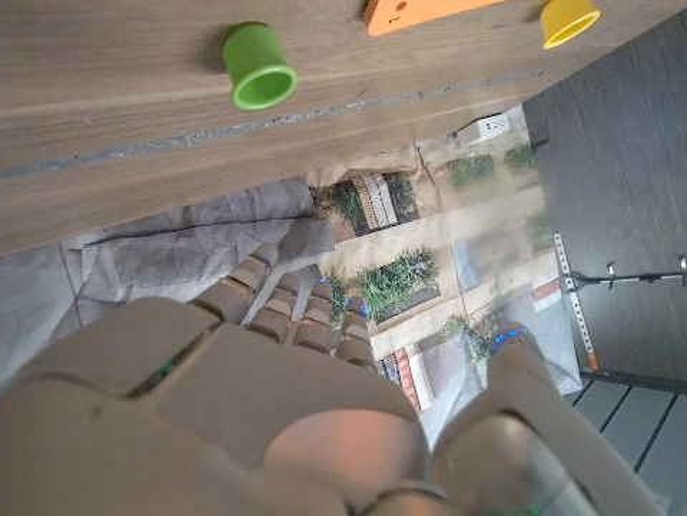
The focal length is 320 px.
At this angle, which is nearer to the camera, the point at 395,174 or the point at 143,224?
the point at 143,224

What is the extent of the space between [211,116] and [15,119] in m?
0.14

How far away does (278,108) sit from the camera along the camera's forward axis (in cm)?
34.4

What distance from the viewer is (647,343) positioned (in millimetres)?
2079

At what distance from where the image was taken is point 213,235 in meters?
0.57

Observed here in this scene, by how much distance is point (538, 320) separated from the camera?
101.5 centimetres

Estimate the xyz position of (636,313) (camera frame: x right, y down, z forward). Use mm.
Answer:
(1861, 327, 2067)

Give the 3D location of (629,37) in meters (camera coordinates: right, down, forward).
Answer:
(0.580, -0.412, 0.678)

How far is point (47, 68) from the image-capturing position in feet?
0.61

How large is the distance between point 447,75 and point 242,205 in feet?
1.29

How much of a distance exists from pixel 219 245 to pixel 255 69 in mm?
408

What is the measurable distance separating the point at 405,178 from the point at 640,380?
2.48 m

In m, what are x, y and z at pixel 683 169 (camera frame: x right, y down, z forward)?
(1.825, -0.435, 1.775)

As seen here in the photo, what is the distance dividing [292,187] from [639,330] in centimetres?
253.0

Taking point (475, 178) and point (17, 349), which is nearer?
point (17, 349)

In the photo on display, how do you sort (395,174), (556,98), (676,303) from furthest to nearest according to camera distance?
(556,98), (676,303), (395,174)

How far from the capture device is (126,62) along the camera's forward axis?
0.20 meters

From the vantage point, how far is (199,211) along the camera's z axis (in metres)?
0.56

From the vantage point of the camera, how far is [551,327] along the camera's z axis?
1.05m

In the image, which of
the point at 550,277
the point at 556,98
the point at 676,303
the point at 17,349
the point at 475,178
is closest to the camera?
the point at 17,349

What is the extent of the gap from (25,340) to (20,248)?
11.9cm

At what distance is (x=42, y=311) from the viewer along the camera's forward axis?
0.45 m

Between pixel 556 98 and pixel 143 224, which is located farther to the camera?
pixel 556 98
